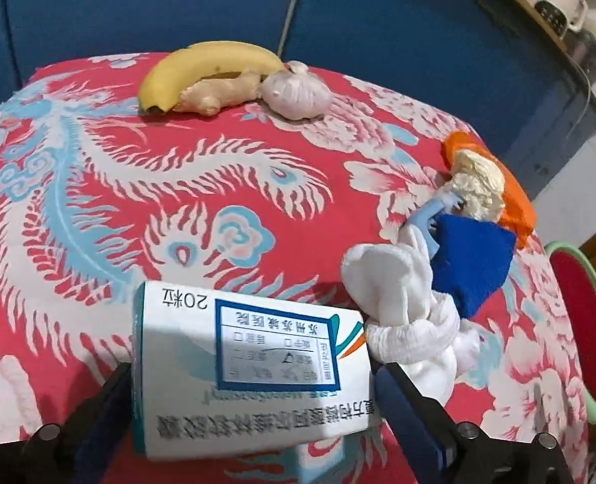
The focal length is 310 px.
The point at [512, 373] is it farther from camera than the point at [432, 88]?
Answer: No
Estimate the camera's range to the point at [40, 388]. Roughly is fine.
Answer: The point at [40, 388] sits about 9 cm away.
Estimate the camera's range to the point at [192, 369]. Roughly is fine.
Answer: I'd say 8 cm.
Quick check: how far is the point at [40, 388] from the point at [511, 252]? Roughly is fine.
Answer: Straight line: 27 cm.
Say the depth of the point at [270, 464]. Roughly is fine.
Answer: It's 10 cm away.
